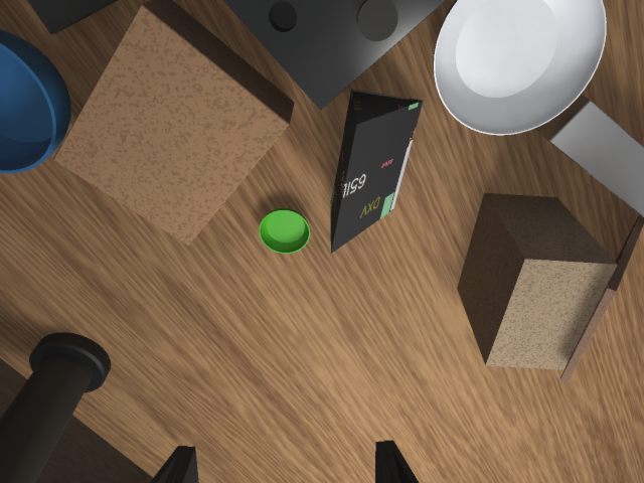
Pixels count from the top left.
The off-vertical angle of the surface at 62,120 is 5°.
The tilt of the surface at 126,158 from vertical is 90°.
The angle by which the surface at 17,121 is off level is 0°.
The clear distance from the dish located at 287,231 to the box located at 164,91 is 45 mm.
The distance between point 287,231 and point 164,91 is 182 mm.
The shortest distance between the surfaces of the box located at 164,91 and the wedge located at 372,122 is 46 mm.
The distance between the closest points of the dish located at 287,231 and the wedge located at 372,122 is 28 mm.
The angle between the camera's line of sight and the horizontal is 57°.
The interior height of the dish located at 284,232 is 11 mm.
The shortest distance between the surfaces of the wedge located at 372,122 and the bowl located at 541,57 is 22 mm.
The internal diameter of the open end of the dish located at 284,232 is 48 mm.
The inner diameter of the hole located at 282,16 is 19 mm.
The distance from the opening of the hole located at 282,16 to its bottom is 17 mm.
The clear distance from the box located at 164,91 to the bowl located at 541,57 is 114 mm.
